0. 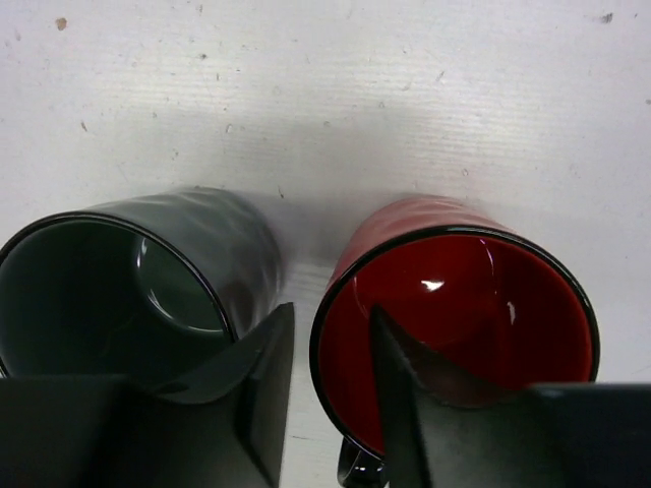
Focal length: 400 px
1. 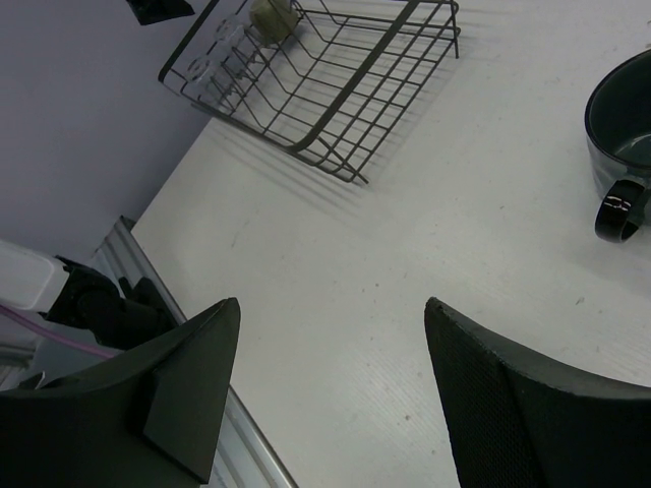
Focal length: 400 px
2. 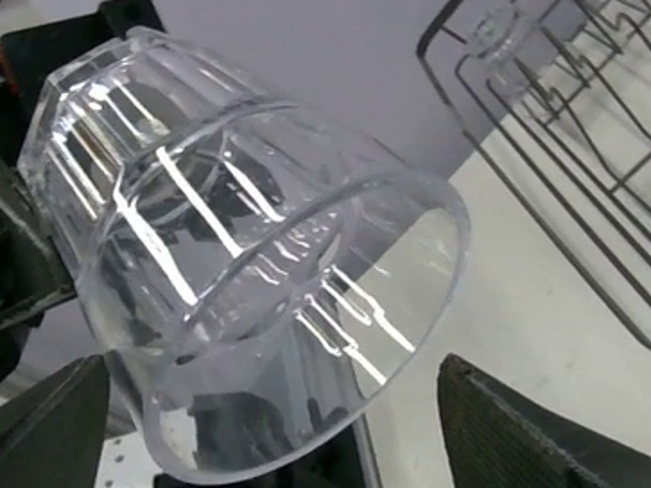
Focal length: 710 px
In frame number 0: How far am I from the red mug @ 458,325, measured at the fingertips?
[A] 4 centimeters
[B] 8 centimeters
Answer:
B
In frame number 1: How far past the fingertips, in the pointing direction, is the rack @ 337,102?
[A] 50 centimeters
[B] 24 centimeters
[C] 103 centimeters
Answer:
B
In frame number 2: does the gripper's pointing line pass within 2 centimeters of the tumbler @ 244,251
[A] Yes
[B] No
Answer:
B
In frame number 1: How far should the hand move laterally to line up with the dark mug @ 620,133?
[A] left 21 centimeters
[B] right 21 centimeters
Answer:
B
